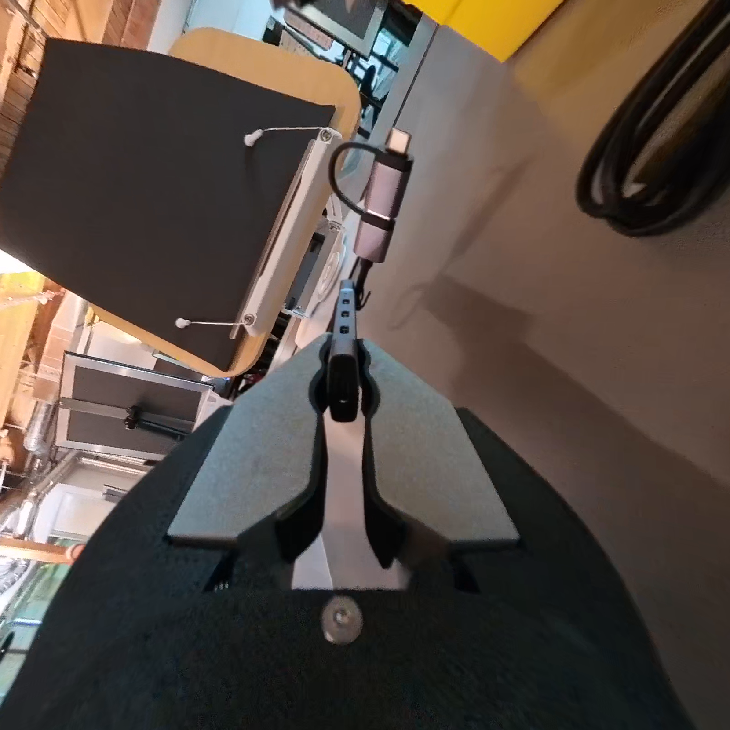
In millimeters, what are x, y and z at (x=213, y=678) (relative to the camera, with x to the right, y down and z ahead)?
(-19, 39, 42)

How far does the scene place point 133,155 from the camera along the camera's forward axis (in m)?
0.40

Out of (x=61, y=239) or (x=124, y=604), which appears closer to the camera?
(x=124, y=604)

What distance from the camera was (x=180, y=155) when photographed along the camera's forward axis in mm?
385

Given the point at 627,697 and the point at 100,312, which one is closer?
the point at 627,697

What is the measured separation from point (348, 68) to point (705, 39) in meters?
3.71

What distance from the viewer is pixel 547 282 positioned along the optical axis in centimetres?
15.4

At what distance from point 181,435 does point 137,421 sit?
0.10 metres

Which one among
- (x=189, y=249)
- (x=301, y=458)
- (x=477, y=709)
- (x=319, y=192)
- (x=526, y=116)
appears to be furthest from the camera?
(x=189, y=249)

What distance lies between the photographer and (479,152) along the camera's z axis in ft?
0.83

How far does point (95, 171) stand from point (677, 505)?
583 mm

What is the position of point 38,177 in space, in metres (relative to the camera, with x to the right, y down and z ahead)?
(-0.426, -0.244, 0.442)

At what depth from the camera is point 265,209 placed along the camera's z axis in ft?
1.20

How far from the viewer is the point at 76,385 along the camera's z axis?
0.74 m

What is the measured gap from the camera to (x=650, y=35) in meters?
0.16

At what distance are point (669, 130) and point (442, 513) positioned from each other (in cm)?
15.6

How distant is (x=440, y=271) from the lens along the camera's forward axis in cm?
23.9

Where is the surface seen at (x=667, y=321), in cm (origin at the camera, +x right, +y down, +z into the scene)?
(8.7, -1.2, 10.8)

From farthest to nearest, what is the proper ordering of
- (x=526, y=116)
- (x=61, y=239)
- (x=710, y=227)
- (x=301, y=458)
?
(x=61, y=239)
(x=526, y=116)
(x=710, y=227)
(x=301, y=458)

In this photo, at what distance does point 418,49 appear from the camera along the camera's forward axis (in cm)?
56.3

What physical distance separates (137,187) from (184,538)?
470mm

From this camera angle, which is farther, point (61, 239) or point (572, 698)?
point (61, 239)

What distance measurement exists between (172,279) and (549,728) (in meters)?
0.44
